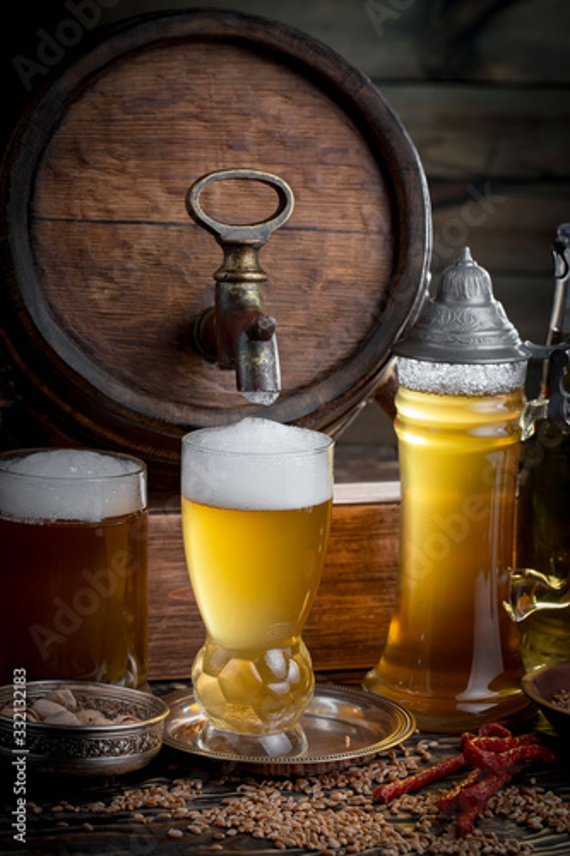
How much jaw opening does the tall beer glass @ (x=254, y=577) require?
~6.9 cm
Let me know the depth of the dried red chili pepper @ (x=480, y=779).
~97.6 cm
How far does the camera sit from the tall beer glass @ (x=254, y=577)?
~98.1 cm
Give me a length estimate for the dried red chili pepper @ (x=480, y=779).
~9.3 cm
